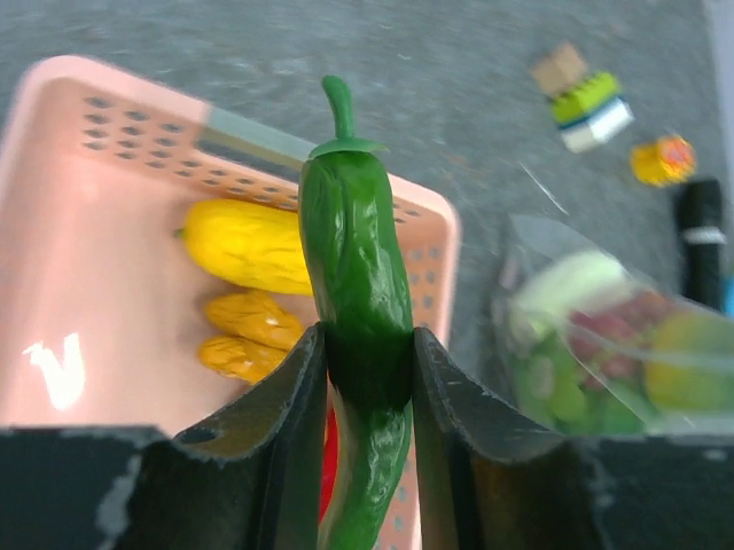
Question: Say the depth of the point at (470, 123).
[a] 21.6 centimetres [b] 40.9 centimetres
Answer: b

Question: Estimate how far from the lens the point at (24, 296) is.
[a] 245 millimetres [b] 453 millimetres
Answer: a

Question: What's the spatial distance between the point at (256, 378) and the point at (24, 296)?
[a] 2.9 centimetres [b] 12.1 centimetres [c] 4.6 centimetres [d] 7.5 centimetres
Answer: b

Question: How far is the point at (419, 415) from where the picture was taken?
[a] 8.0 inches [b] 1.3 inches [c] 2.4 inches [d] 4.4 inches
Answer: d

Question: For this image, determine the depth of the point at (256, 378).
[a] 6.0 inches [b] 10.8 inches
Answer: b

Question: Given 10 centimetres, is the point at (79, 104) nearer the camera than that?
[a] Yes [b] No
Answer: b

